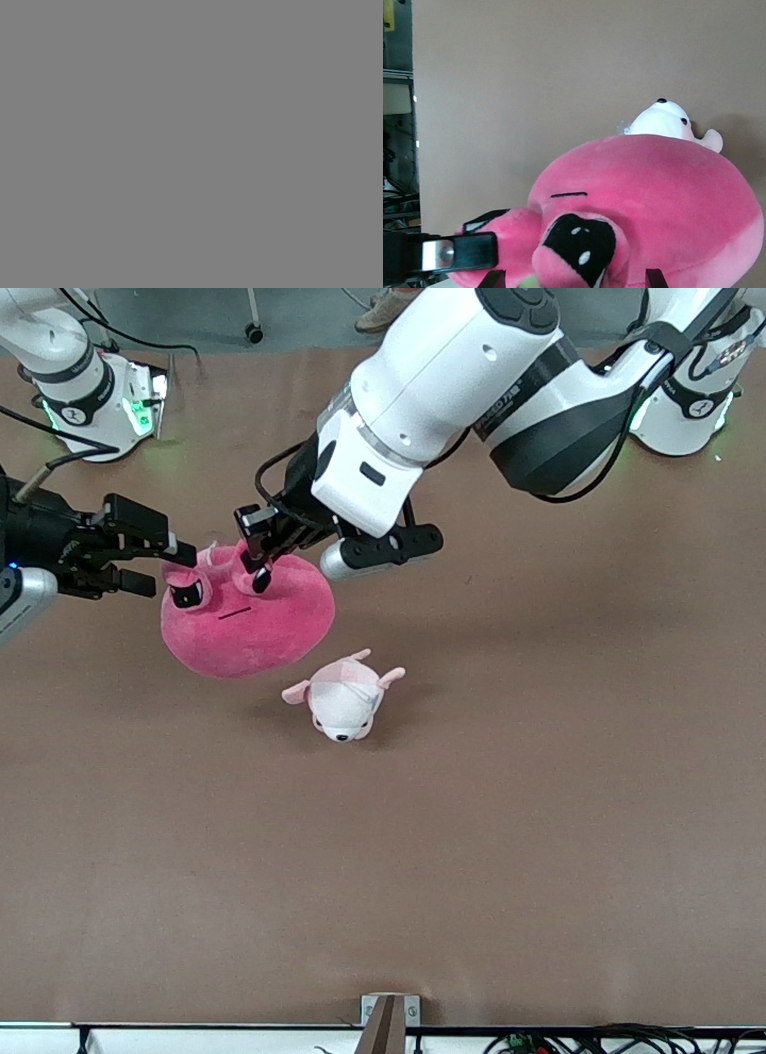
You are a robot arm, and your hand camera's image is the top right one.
How far to the side of the end effector does the pink toy at <676, 205> lie, in centimetres?
5.9 cm right
Tell me whether the jaws would still fall short of the pink toy at <676, 205> once pushed 1.2 cm along their axis.
yes
